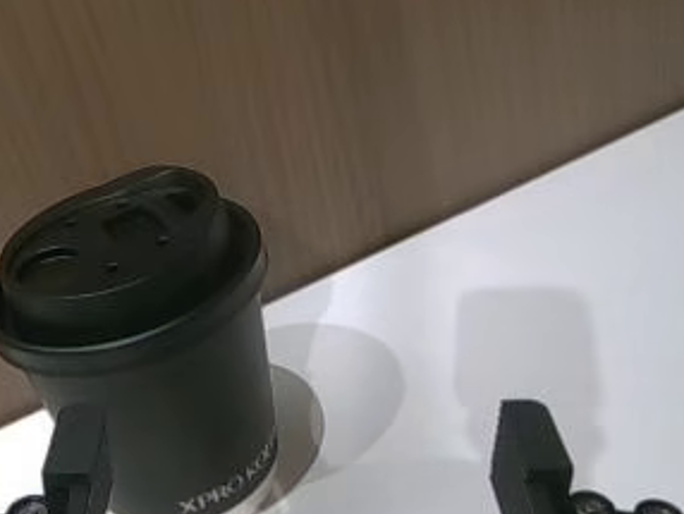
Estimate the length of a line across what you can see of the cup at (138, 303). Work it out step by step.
Physical size ≈ 11.5 cm
Opposite edges: (65, 201), (267, 482)
Apparent size = √((267 − 65)² + (482 − 201)²) = 346 px
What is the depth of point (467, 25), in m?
0.427
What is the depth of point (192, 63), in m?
0.374
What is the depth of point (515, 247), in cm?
42.9
